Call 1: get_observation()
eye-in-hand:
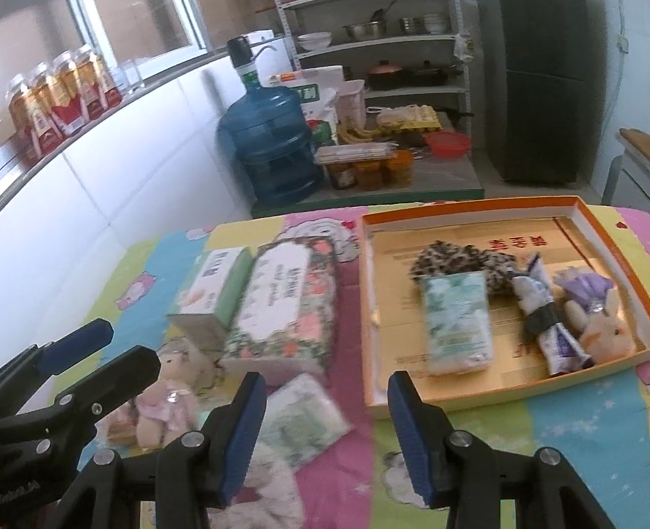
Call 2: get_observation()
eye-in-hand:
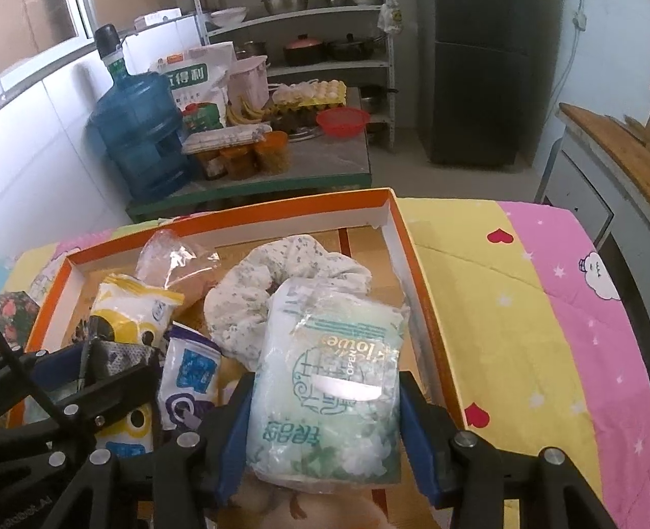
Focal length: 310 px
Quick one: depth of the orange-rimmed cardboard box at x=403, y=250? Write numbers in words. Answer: Nineteen centimetres.
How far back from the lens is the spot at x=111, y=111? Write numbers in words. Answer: Sixty-six centimetres.
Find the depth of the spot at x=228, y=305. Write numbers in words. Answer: Seventeen centimetres.
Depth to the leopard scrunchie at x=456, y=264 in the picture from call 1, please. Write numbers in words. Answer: Twenty-eight centimetres.
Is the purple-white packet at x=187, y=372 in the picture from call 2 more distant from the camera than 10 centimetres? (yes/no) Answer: Yes.
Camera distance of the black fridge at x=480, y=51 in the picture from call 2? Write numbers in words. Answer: One hundred sixteen centimetres.
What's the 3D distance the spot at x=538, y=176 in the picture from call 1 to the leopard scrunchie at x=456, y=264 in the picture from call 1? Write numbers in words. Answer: One hundred ninety-two centimetres.
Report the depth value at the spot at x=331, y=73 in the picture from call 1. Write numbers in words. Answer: One hundred eleven centimetres.
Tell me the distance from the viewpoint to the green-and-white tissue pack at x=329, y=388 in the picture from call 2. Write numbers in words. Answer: Nine centimetres.
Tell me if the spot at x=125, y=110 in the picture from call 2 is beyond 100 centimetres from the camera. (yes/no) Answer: No.
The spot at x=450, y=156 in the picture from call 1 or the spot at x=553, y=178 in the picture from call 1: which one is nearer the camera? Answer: The spot at x=450, y=156 in the picture from call 1.
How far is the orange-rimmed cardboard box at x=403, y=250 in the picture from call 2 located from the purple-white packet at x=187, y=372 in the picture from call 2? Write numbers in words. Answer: Fourteen centimetres.
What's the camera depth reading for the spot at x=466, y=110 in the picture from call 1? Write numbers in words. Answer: One hundred sixty-three centimetres.
